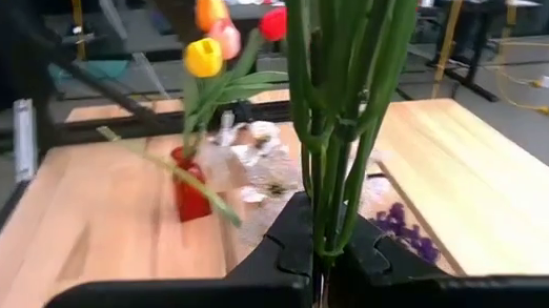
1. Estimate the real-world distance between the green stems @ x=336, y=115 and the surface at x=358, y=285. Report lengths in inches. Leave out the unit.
1.3
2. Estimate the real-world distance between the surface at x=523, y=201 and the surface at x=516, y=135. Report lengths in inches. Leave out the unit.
102.3
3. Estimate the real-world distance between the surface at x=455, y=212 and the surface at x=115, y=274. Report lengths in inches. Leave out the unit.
16.4
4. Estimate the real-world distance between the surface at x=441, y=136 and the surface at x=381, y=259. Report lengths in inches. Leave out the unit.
17.7
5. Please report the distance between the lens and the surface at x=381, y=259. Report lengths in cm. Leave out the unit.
6.3
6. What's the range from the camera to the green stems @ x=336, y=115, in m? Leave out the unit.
0.067
